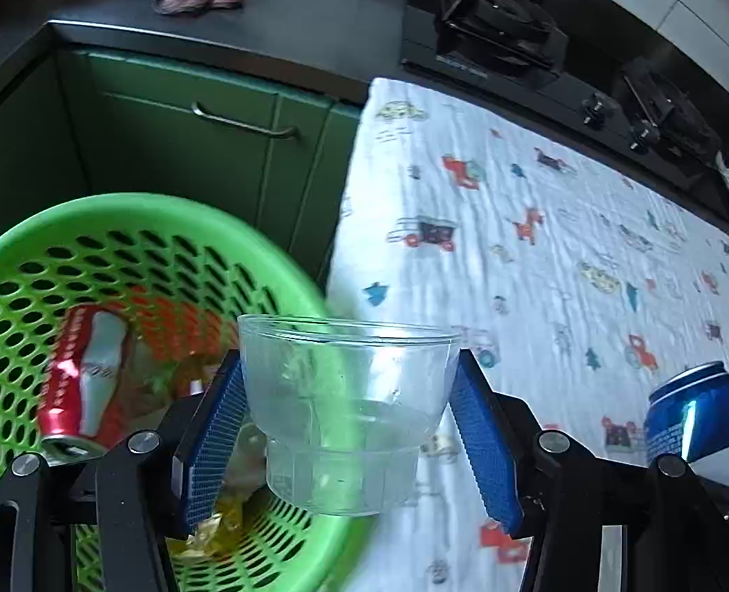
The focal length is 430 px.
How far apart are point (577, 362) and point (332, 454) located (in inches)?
10.37

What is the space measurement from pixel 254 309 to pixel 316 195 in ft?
1.065

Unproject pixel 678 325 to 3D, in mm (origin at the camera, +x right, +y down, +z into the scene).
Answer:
(323, 40, 353)

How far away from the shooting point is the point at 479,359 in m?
0.271

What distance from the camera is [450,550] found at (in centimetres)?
21.0

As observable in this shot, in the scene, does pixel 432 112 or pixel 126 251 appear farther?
pixel 432 112

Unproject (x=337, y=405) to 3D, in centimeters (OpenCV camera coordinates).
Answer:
(-0.6, 2.4, 9.1)

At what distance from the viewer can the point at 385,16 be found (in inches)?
19.15

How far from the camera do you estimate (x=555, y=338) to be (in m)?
0.297

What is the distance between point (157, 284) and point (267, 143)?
0.270 meters

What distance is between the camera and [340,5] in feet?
1.535

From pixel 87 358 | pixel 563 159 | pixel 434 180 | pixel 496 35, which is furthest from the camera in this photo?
pixel 496 35

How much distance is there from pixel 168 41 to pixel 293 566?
1.580ft

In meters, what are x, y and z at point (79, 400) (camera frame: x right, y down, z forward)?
(-0.171, 0.069, 0.212)

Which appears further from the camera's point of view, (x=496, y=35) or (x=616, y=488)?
(x=496, y=35)

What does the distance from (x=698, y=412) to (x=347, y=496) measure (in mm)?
192

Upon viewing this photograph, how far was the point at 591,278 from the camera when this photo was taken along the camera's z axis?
0.339 m

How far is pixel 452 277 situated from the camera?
0.967 feet

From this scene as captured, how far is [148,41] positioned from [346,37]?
0.760 feet

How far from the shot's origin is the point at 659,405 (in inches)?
7.44

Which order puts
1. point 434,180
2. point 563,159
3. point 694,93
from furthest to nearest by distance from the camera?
point 694,93, point 563,159, point 434,180

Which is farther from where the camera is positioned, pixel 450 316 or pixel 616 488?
pixel 450 316

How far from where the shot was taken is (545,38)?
0.524 m
